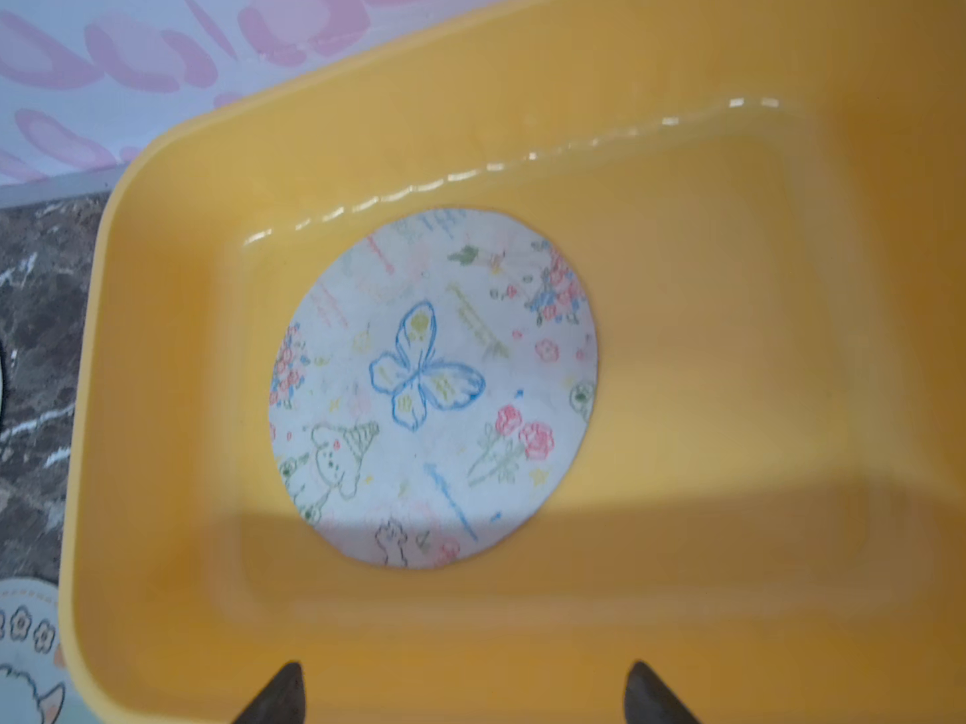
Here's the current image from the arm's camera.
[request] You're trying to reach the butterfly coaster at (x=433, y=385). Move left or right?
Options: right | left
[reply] left
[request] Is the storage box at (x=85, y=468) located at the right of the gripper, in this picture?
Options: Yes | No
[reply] No
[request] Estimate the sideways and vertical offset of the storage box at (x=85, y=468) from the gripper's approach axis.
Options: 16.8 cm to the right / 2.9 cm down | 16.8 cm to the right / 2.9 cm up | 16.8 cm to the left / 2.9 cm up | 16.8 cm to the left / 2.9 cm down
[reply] 16.8 cm to the left / 2.9 cm down
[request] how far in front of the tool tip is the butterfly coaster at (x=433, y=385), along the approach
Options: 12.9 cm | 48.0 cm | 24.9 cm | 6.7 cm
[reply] 12.9 cm
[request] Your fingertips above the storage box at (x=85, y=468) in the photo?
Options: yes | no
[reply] no
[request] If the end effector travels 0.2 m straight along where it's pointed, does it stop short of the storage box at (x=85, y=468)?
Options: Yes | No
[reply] No
